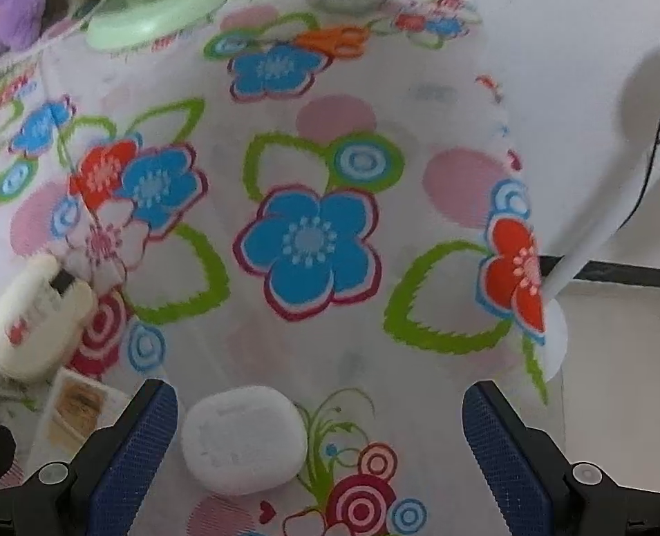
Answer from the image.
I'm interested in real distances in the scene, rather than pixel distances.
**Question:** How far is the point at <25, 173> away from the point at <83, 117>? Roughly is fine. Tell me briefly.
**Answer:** ~0.07 m

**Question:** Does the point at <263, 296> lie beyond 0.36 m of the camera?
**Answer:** No

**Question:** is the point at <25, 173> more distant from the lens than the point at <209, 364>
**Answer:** Yes

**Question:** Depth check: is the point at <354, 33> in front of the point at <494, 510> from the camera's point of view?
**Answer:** No

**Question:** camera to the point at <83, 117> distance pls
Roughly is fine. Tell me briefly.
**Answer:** Maybe 0.31 m.

